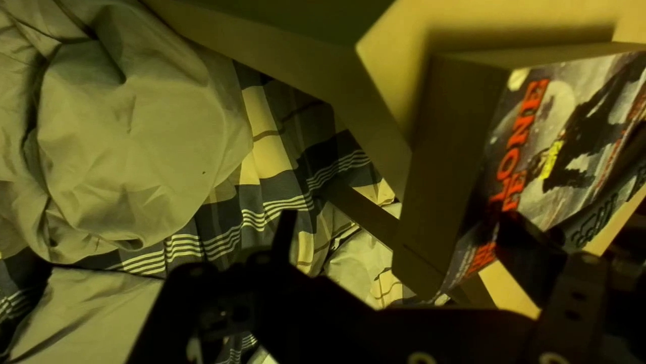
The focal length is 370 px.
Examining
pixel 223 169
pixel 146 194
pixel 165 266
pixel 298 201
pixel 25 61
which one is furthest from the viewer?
pixel 298 201

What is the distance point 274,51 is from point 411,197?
97mm

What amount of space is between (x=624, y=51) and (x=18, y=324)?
684 mm

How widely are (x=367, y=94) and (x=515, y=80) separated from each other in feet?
0.161

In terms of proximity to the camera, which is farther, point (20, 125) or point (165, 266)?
point (165, 266)

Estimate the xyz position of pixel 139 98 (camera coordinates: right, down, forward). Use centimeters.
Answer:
(-17.5, -8.0, 34.8)

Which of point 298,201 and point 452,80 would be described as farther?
point 298,201

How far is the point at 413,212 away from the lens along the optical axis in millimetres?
163

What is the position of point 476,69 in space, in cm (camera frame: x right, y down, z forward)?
(4.9, -3.7, 12.0)

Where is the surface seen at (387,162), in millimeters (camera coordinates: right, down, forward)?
(32, -11, 193)

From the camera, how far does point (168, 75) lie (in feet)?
1.164

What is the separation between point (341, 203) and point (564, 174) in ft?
1.870

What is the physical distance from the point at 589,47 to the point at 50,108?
1.361ft

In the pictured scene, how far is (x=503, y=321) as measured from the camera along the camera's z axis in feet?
0.299

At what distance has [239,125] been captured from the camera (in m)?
0.461

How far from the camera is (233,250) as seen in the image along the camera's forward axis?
0.612m

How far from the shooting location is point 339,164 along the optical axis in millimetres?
741

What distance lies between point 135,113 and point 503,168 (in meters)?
0.347

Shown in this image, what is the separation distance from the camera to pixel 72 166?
36.5 centimetres

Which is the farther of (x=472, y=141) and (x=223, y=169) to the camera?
(x=223, y=169)

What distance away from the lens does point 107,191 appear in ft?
1.294

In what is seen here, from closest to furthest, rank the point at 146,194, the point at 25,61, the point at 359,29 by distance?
the point at 359,29 → the point at 25,61 → the point at 146,194

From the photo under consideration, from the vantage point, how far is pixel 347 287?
834mm
